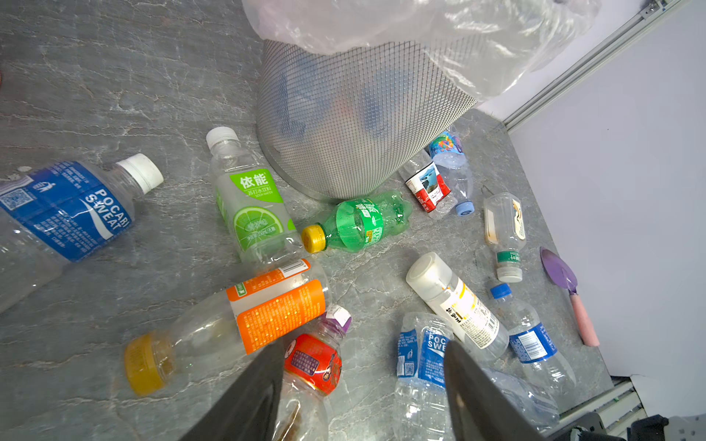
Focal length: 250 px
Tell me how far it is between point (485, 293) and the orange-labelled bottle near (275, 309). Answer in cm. Just about 38.5 cm.
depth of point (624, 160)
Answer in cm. Approximately 59.2 cm.
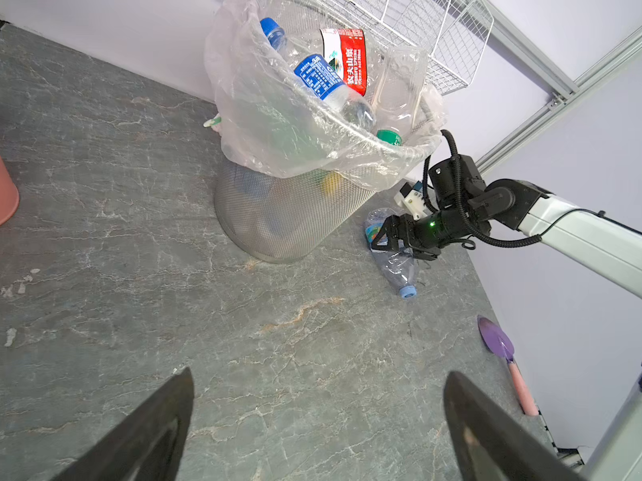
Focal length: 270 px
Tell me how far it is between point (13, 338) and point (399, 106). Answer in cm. Just about 52.8 cm.
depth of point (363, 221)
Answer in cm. Approximately 65.3 cm.
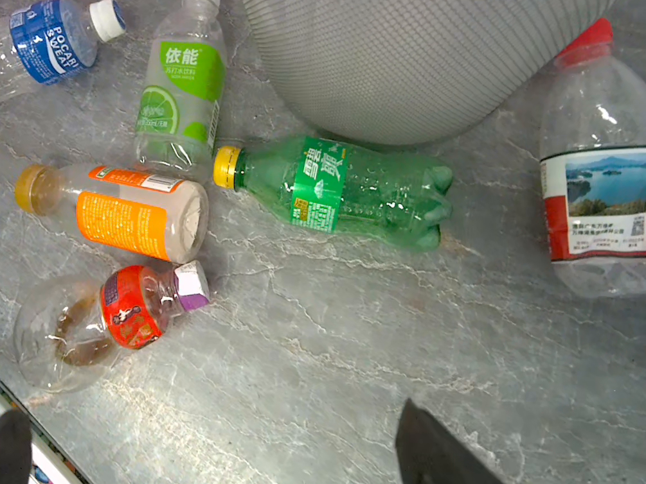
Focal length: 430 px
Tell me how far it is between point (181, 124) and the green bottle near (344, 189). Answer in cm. Just about 12.4 cm.
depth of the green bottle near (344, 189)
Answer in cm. Approximately 29.5 cm.
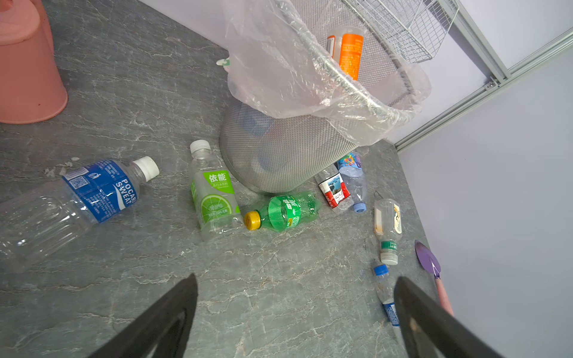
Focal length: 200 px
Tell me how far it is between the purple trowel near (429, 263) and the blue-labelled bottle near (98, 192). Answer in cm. Just about 79.1 cm.
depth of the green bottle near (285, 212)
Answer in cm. Approximately 36.0 cm.
